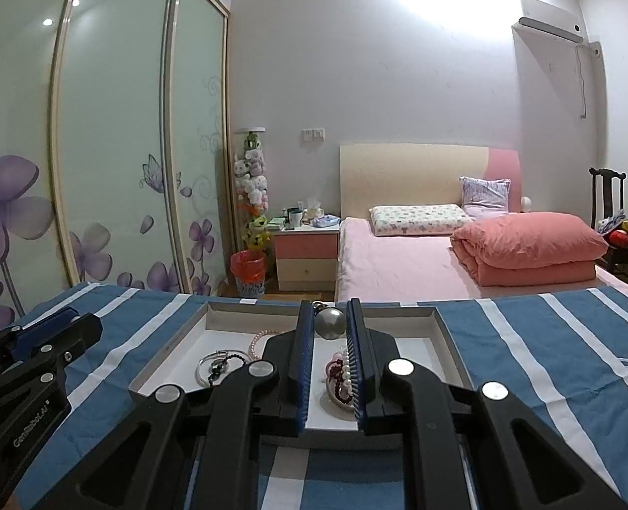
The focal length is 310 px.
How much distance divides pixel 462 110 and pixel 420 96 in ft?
1.161

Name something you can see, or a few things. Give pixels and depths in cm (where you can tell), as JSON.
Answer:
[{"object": "tray", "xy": [167, 357], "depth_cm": 31.8}, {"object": "pink bead bracelet", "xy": [262, 339]}]

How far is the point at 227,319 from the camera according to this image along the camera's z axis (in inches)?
16.55

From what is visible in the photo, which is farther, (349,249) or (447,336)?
(349,249)

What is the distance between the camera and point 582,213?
204.7 centimetres

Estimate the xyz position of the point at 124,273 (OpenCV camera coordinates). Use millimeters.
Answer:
(-841, 98, 1175)

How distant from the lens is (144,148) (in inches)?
50.21

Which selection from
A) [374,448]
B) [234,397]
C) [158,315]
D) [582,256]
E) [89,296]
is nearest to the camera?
[234,397]

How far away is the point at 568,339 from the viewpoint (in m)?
0.302

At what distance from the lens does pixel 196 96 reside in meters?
1.693

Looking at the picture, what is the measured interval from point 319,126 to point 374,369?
228.5 cm

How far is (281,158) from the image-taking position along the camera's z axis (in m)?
2.244

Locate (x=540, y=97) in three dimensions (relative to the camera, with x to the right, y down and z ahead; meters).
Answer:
(1.926, -1.310, 1.819)

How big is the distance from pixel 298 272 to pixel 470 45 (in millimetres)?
2249

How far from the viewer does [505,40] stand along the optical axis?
1708 millimetres

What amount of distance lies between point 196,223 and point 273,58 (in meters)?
1.389

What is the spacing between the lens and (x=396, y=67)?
1.933m

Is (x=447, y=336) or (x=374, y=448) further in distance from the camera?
(x=447, y=336)
